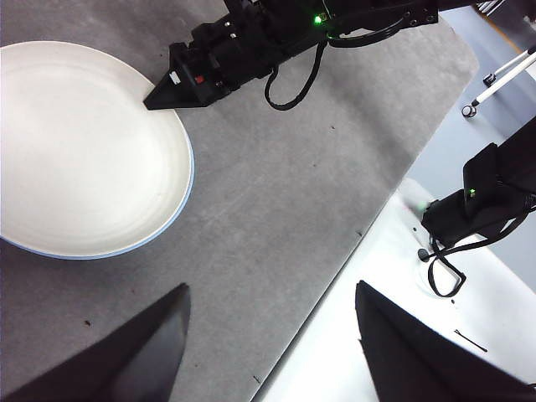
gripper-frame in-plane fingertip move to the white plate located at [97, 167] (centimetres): 16.0 left / 2.0 down
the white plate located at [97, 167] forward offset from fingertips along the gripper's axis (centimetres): 22.7
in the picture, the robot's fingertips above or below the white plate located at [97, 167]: below
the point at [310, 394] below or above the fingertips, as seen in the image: below
